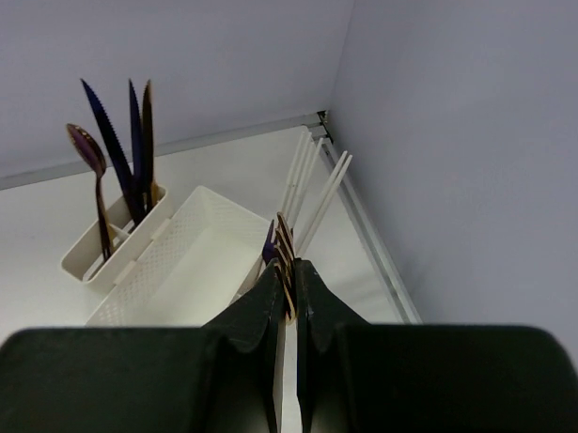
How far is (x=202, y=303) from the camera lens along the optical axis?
18.68 inches

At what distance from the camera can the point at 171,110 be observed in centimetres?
55.8

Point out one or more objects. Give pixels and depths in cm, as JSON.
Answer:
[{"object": "purple spoon", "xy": [86, 146], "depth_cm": 33.3}, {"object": "white organizer", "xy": [195, 245], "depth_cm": 51.1}]

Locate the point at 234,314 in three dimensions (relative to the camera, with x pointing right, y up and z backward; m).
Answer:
(-0.013, -0.023, -0.089)

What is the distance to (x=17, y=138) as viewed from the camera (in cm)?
51.0

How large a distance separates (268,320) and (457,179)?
376 mm

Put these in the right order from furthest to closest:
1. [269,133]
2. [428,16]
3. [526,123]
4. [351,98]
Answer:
[269,133] → [351,98] → [428,16] → [526,123]

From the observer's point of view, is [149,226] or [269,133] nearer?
[149,226]

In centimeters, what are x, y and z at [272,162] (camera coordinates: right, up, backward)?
(-2.7, 8.7, -59.5)

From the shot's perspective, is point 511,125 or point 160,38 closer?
point 511,125

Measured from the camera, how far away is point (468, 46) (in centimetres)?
34.3

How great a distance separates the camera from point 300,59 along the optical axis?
0.56 metres

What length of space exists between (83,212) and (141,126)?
9.38 inches

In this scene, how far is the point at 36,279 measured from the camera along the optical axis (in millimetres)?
476

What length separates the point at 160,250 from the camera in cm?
43.1

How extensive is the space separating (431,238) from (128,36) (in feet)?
1.48

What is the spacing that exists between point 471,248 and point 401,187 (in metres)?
0.13

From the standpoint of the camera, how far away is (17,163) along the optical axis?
54.6 cm
